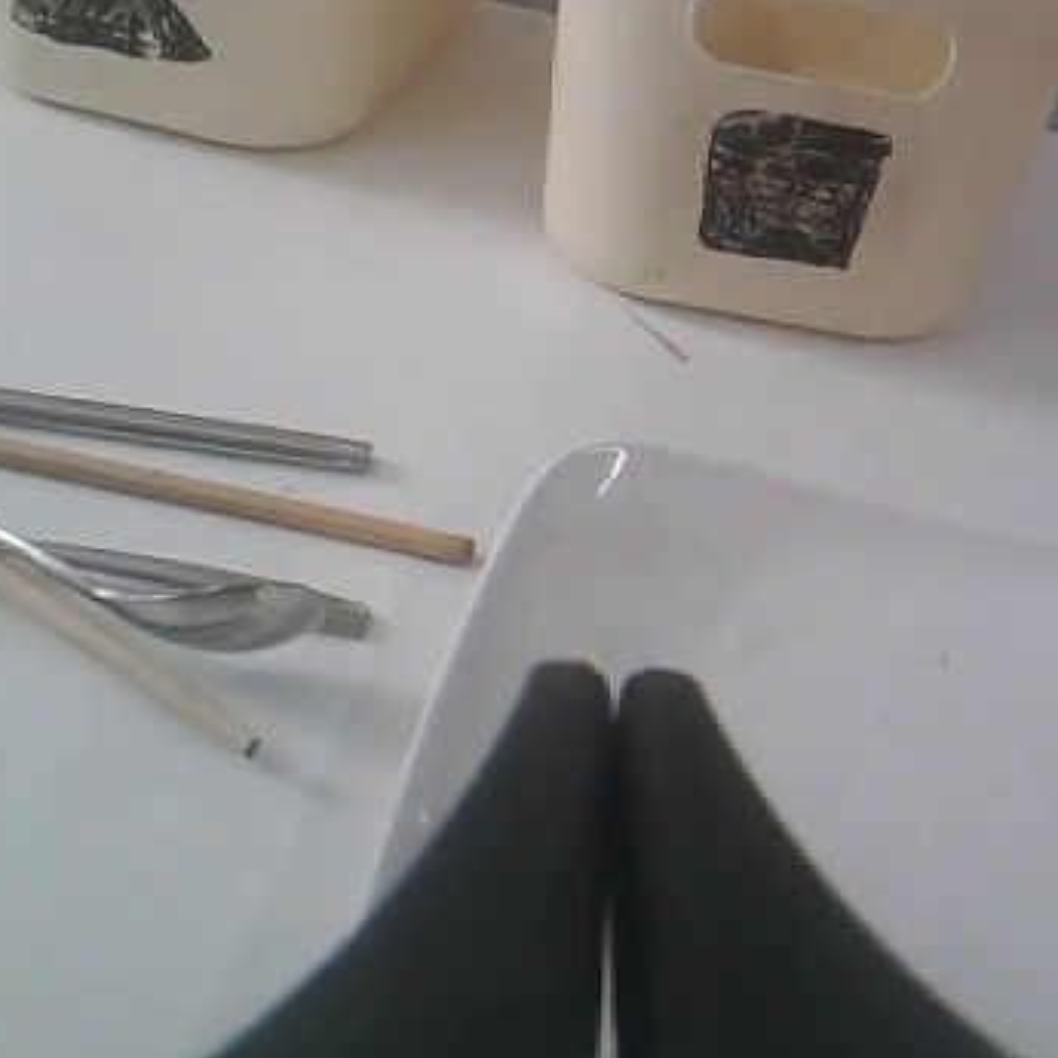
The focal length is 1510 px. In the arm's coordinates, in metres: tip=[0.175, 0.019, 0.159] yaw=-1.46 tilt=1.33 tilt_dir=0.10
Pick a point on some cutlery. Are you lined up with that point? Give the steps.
Cutlery: pixel (50, 449)
Where the gripper would land if lowered straight down: below the picture
Gap right in the picture ~ -0.134 m
Gap up in the picture ~ 0.243 m
Picture right, in the arm's axes = (cos(yaw), sin(yaw)) = (cos(-1.46), sin(-1.46)) = (0.111, -0.994)
Picture up, in the arm's axes = (-sin(yaw), cos(yaw)) = (0.994, 0.111)
Move = gap right * picture right + gap up * picture up = -0.134 * (0.111, -0.994) + 0.243 * (0.994, 0.111) = (0.227, 0.160) m
New position = tip + move = (0.175, 0.019) + (0.227, 0.160) = (0.402, 0.179) m
Length of the move = sqrt(0.227**2 + 0.160**2) = 0.278 m
Lined up (within 0.02 m)? 0.278 >= 0.02, so no
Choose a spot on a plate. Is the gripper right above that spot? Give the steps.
Plate: pixel (1019, 798)
Where the gripper would land if lowered straight down: below the picture
Gap right in the picture ~ 0.115 m
Gap up in the picture ~ 0.155 m
Picture right, in the arm's axes = (cos(yaw), sin(yaw)) = (cos(-1.46), sin(-1.46)) = (0.111, -0.994)
Picture up, in the arm's axes = (-sin(yaw), cos(yaw)) = (0.994, 0.111)
Move = gap right * picture right + gap up * picture up = 0.115 * (0.111, -0.994) + 0.155 * (0.994, 0.111) = (0.167, -0.097) m
New position = tip + move = (0.175, 0.019) + (0.167, -0.097) = (0.342, -0.078) m
Length of the move = sqrt(0.167**2 + (-0.097)**2) = 0.193 m
Lined up (within 0.02 m)? 0.193 >= 0.02, so no
